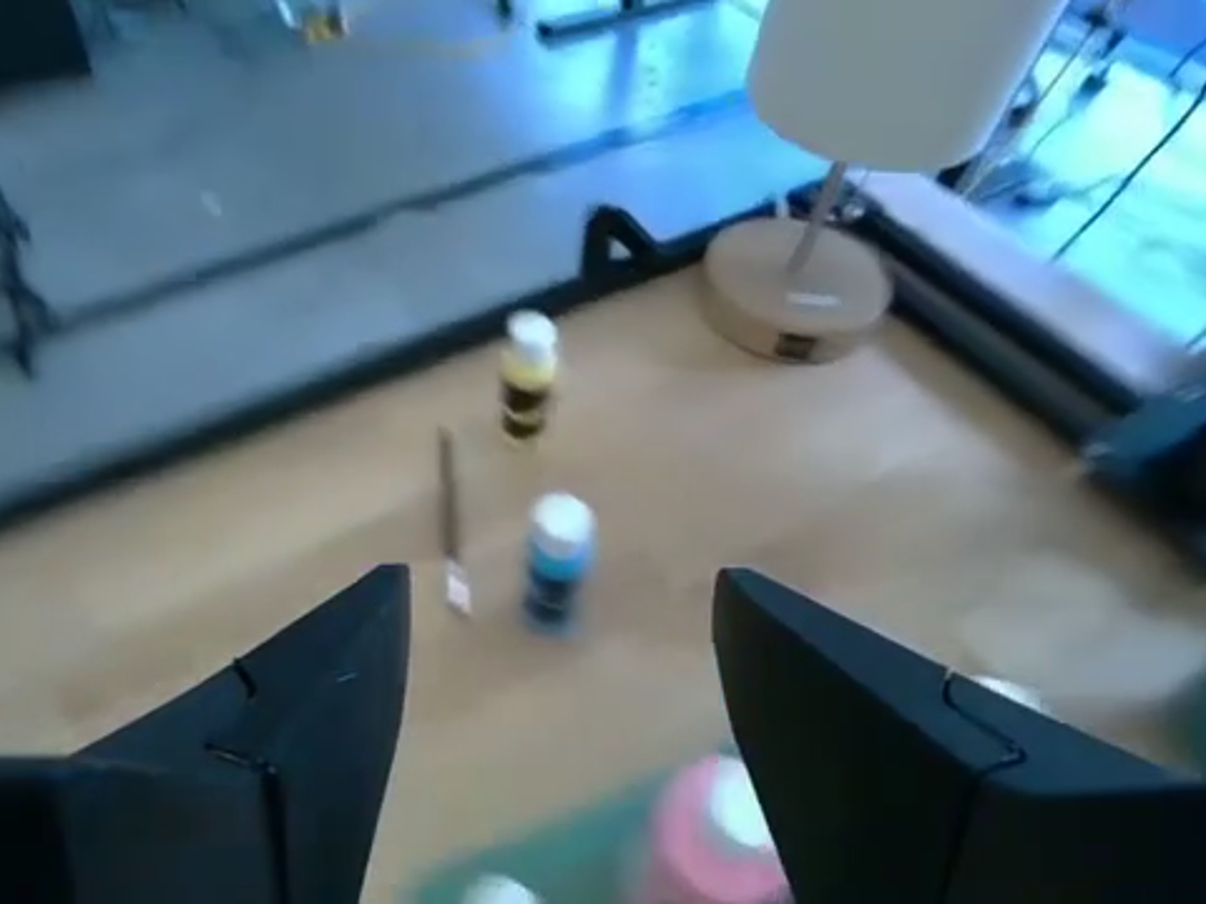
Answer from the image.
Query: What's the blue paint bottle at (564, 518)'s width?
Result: I'd say 32 millimeters.
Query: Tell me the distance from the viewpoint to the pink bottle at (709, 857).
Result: 273 millimeters.
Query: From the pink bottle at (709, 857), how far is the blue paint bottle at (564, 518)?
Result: Looks like 175 millimeters.
